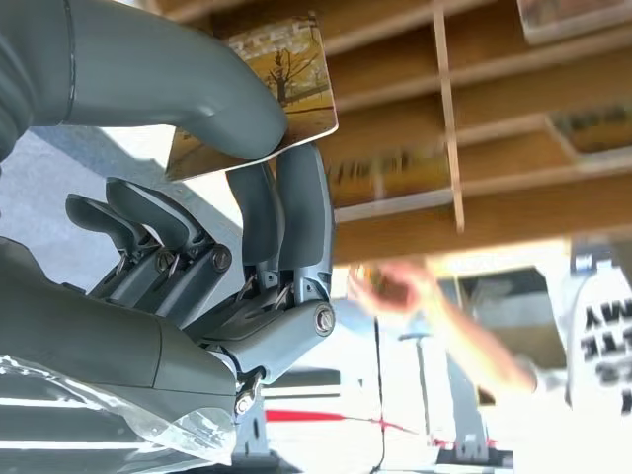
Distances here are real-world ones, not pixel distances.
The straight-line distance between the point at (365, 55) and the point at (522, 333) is 293.2 centimeters.
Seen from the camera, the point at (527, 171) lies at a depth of 18.9 centimeters.
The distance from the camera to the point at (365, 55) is 18.3 centimeters.
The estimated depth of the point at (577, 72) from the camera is 17.5 centimeters.
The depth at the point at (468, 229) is 21.5 centimeters.
